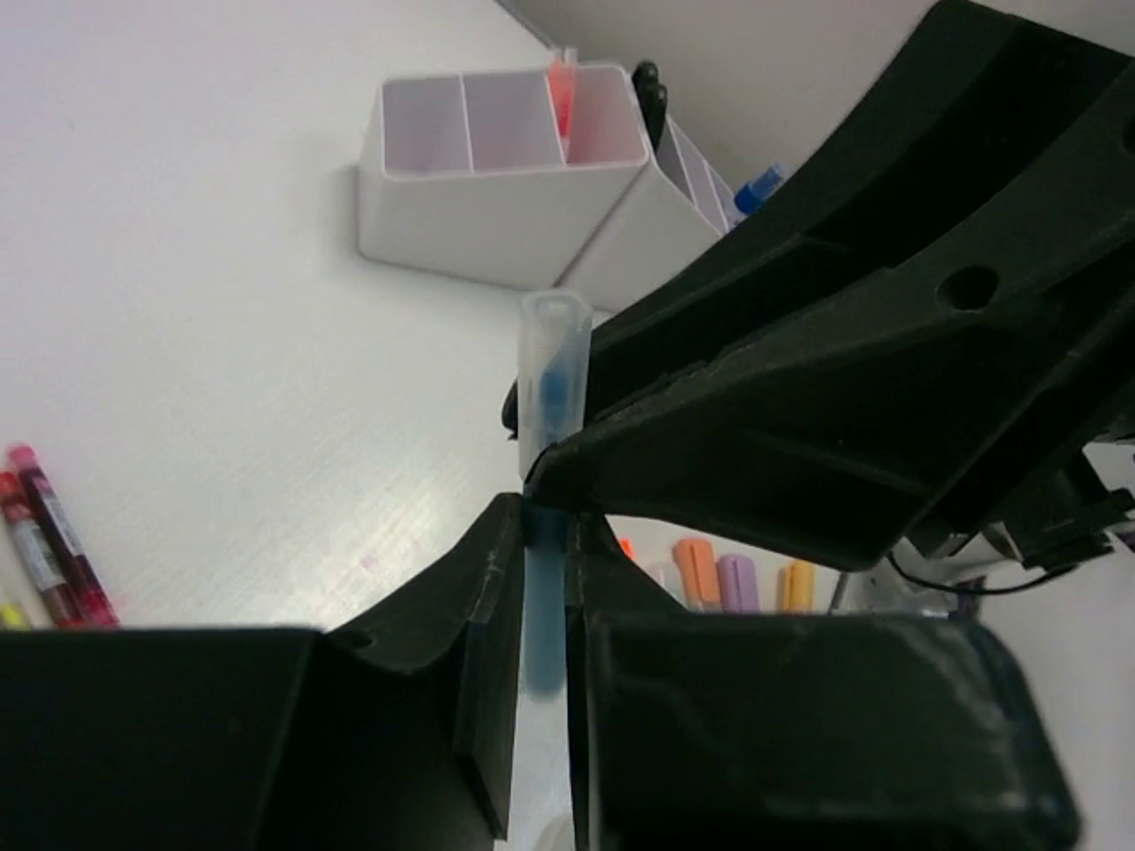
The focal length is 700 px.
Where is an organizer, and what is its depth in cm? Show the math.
Location: (470, 187)
Edges: (505, 71), (505, 284)
Apparent span = 284 - 71 = 213 px
True span ≈ 13.6 cm
Distance = focal length · true span / apparent span = 700 · 13.6 / 213 = 44.7 cm
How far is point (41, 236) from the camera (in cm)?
36.0
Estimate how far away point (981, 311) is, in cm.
10.5
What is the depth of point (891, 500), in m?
0.135
